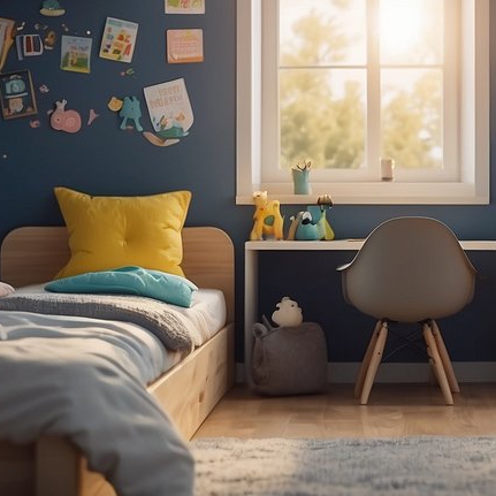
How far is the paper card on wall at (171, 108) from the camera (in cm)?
503.5
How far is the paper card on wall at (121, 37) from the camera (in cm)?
502.3
